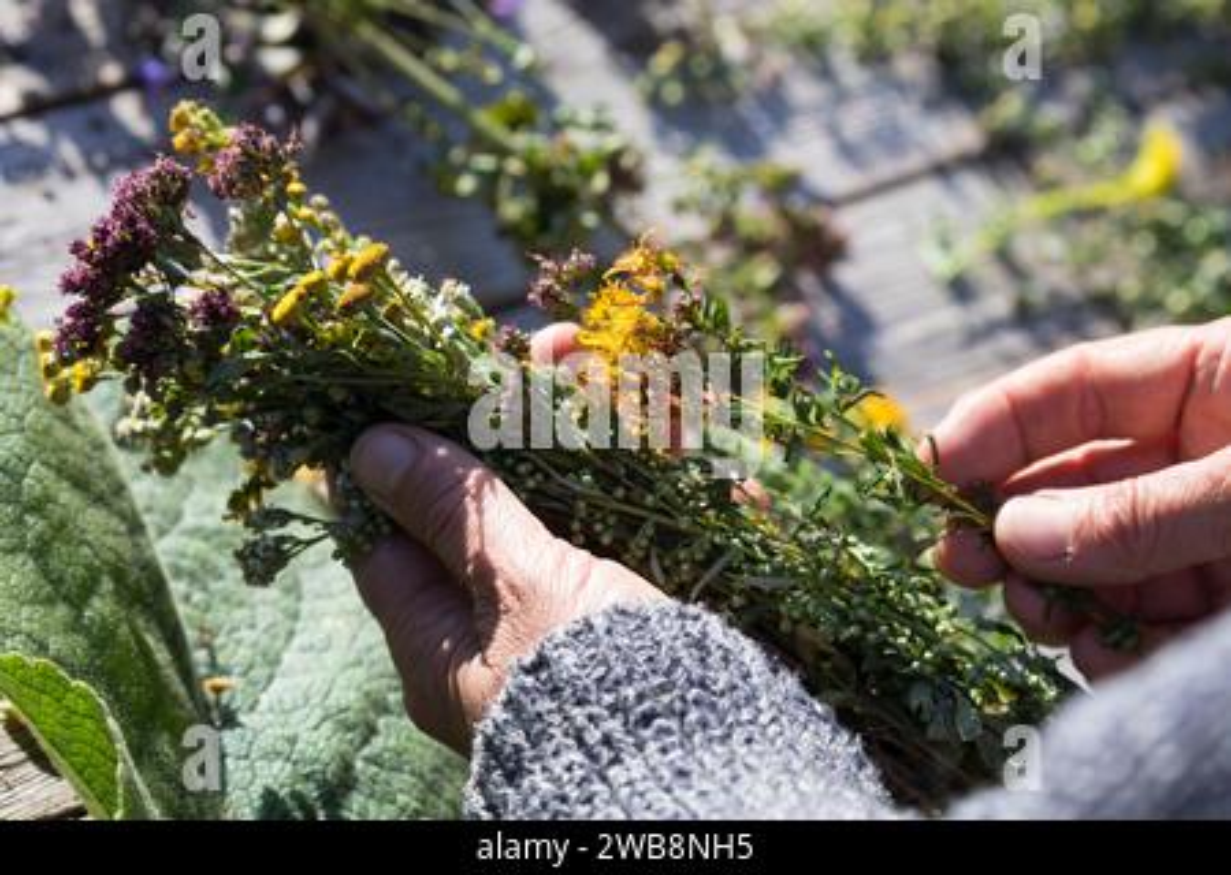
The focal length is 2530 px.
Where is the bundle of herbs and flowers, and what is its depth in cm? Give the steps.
Position in the image: (441, 359)
Endpoints: (88, 236), (1065, 687)
Apparent size = √((1065 − 88)² + (687 − 236)²) = 1076 px
True size ≈ 32.4 cm
Distance = focal length × true size / apparent size = 2530 × 32.4 / 1076 = 76.2 cm
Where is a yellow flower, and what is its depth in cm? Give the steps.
Position in the image: (619, 324)
Endpoints: (584, 315), (663, 334)
Apparent size = √((663 − 584)² + (334 − 315)²) = 81 px
True size ≈ 2.4 cm
Distance = focal length × true size / apparent size = 2530 × 2.4 / 81 = 75.0 cm
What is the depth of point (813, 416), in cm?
77.1
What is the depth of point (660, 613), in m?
0.715
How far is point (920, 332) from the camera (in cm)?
107.0
